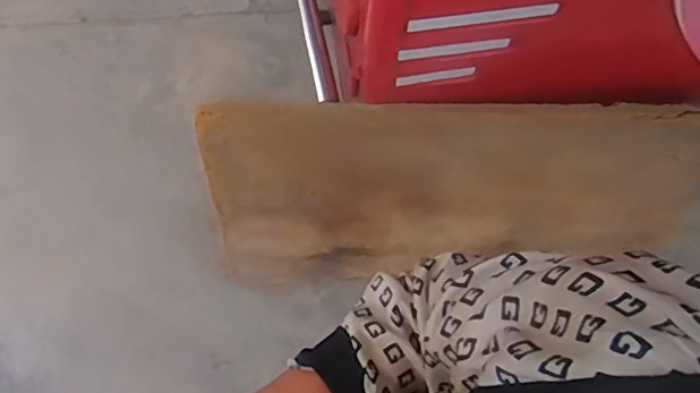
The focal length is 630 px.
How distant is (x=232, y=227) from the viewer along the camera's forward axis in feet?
4.189

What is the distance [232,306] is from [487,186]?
635 mm

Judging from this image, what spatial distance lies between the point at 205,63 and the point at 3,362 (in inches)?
34.94

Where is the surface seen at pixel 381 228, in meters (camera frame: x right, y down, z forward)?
(0.066, 0.067, 1.354)

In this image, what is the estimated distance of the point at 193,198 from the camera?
1.526 m

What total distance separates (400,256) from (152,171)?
0.638 meters

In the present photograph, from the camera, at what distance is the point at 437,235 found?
1398 millimetres

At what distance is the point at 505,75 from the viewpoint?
3.325 ft

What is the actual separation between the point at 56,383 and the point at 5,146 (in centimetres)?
62.2

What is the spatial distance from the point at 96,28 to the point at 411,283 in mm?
1610

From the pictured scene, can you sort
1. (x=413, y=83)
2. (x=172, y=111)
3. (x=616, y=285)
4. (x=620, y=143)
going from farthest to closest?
1. (x=172, y=111)
2. (x=620, y=143)
3. (x=413, y=83)
4. (x=616, y=285)

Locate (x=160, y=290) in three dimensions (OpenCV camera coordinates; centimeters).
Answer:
(-42.9, 21.1, 143.2)

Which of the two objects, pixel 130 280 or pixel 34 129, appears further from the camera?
pixel 34 129

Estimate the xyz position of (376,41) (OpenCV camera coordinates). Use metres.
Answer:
(0.038, -0.223, 0.899)

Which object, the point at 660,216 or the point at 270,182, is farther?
the point at 660,216

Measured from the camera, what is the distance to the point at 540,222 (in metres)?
1.418

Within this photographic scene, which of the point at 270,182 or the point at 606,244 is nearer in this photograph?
the point at 270,182

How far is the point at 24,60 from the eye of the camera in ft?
5.679

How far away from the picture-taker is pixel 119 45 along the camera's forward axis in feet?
5.708

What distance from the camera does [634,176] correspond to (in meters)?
1.289

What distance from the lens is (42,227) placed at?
1506 mm

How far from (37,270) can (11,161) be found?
31.6 cm

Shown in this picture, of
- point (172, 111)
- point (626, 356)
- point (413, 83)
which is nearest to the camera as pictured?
point (626, 356)
